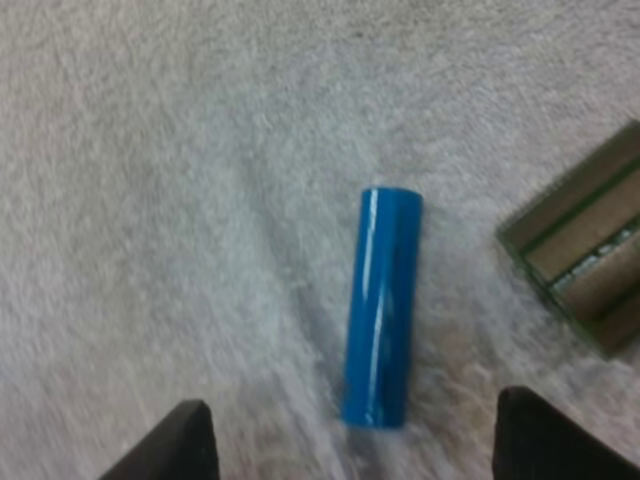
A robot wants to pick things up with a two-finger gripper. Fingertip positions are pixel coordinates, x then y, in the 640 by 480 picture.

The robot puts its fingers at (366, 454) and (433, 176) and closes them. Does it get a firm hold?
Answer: Yes

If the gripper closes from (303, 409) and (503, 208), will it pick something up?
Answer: No

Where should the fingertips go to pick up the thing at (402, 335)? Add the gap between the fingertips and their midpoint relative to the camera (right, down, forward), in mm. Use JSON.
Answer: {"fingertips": [[321, 301], [456, 312]], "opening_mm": 40, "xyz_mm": [15, 16, 176]}

